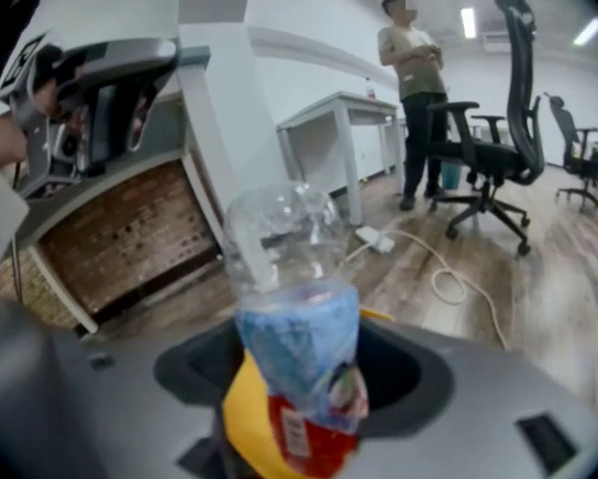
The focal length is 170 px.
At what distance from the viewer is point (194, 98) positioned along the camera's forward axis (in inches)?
7.89

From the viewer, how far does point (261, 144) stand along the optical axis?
0.853 m

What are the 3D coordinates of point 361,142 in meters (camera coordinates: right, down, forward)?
(0.744, -1.153, 1.738)

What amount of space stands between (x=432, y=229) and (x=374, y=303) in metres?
0.637

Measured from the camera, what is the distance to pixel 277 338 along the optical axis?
0.217 feet

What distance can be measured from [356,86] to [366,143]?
712 millimetres

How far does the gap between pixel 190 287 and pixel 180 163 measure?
2.377 feet

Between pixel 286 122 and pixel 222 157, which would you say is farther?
pixel 286 122

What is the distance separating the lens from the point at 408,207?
106.7cm

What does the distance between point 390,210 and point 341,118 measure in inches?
29.28

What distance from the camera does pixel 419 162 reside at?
3.030ft

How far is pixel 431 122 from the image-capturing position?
0.747 metres

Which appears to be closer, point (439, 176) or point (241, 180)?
point (241, 180)

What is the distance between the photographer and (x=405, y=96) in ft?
2.447

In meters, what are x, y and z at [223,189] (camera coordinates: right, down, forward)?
(-0.140, -0.093, 0.285)

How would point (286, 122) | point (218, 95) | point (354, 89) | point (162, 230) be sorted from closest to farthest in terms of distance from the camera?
point (218, 95)
point (162, 230)
point (286, 122)
point (354, 89)

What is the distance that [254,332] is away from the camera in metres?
0.069
